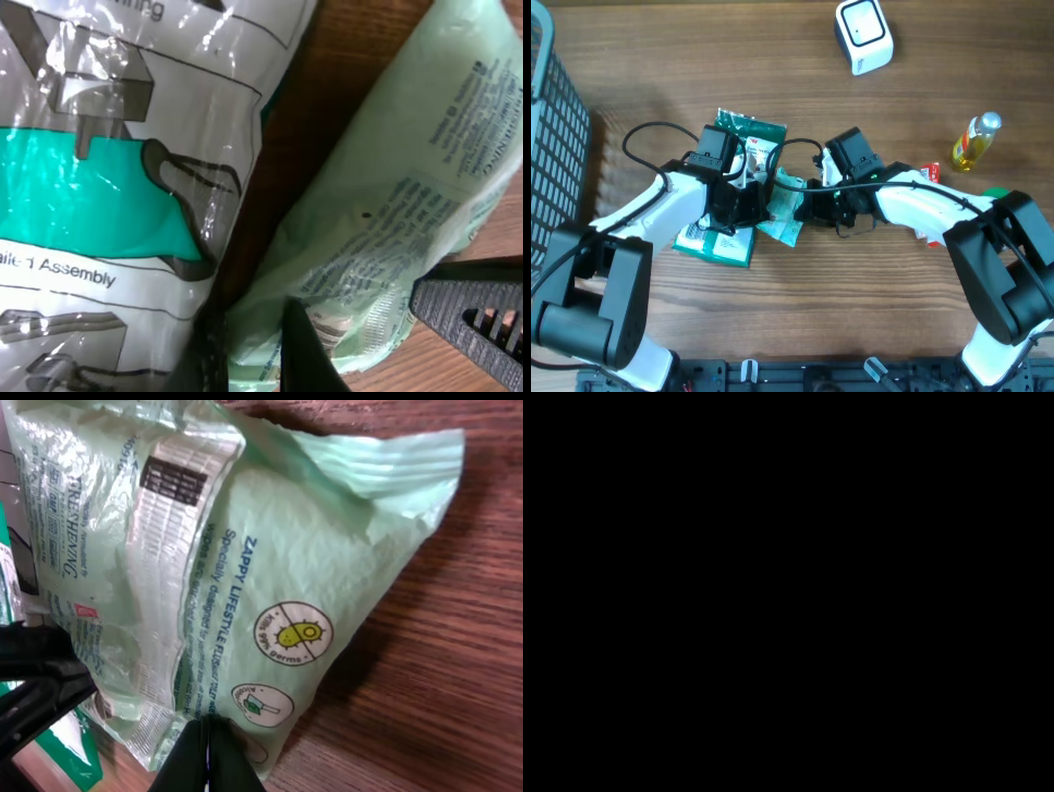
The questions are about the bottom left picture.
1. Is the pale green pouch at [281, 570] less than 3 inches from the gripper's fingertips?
Yes.
